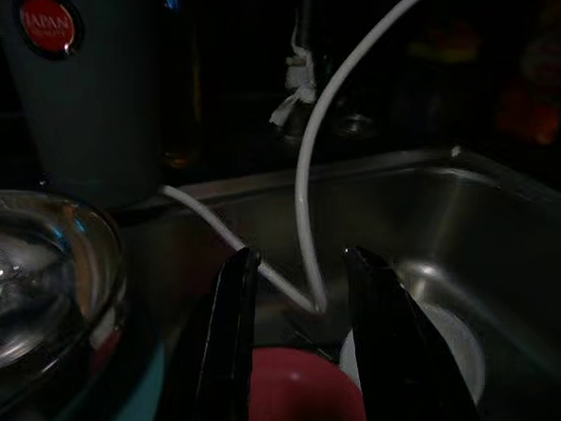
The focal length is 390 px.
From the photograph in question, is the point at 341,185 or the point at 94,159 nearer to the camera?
the point at 94,159

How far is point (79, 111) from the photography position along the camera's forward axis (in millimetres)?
299

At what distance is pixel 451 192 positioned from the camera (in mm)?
554

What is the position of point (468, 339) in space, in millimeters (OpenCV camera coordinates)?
(207, 143, 431)

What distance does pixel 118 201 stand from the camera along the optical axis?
355mm

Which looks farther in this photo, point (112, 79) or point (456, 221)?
point (456, 221)

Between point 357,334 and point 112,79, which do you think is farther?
point 112,79

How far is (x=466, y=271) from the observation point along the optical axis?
56.4 centimetres

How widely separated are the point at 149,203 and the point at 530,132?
1.721ft

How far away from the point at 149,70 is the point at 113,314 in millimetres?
228

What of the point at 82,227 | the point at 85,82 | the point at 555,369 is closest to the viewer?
the point at 82,227

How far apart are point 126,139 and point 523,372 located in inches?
20.29

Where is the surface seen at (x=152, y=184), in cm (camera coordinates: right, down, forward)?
(-12.5, -2.6, 37.9)

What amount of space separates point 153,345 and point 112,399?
0.112 ft

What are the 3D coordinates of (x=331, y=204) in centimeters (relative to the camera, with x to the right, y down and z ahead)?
(6.4, -0.9, 49.4)

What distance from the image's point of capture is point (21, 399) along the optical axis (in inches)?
5.12

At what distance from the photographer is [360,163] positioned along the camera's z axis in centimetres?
50.3

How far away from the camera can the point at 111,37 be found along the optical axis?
0.283m

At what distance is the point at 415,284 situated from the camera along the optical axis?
22.70 inches

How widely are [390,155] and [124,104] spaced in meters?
0.345

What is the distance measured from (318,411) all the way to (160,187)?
0.947 feet

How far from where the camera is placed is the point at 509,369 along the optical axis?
47.5cm

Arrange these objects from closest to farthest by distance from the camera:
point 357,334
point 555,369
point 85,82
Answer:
point 357,334 → point 85,82 → point 555,369
